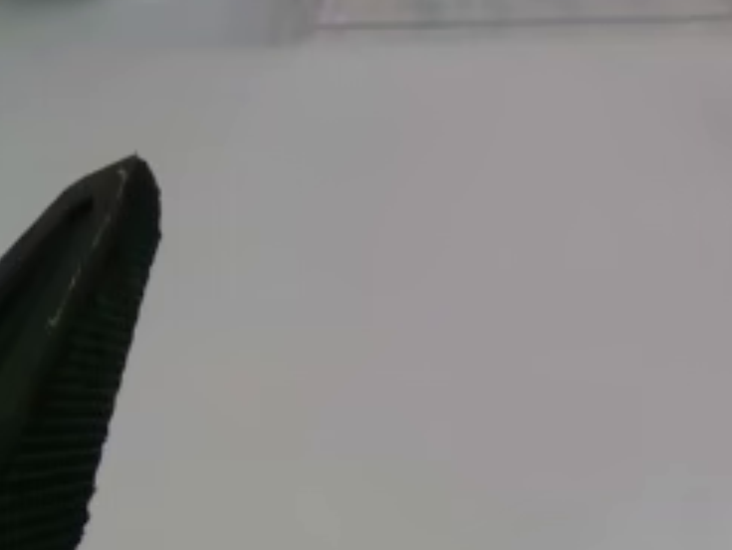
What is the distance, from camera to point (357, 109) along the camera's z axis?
41.6 centimetres

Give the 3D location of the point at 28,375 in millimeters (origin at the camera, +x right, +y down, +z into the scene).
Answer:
(-29, 9, 87)

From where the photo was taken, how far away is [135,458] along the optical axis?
0.942 feet

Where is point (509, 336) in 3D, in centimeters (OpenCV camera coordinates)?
(4.7, 2.0, 31.1)

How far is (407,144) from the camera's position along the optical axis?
1.294 feet

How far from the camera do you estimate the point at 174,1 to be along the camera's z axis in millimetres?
502

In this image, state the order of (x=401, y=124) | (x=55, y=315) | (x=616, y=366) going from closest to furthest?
(x=55, y=315), (x=616, y=366), (x=401, y=124)

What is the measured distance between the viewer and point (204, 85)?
439 millimetres

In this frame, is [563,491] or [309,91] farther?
[309,91]

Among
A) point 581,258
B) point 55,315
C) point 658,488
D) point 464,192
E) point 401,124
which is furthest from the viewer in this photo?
point 401,124

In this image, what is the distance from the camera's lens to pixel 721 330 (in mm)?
307

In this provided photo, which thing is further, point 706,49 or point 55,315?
point 706,49

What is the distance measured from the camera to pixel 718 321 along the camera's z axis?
0.310 m

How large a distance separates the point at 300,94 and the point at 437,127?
6.6 cm

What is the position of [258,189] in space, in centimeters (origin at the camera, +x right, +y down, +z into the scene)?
(-4.1, -3.3, 37.8)

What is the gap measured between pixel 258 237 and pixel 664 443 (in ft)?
0.529

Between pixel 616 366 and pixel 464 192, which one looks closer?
pixel 616 366

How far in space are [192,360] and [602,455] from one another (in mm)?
131

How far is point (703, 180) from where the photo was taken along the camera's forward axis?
36.5 cm

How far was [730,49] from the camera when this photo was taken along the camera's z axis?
1.424 feet

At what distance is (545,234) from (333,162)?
9.3cm

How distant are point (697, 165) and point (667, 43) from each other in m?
0.097
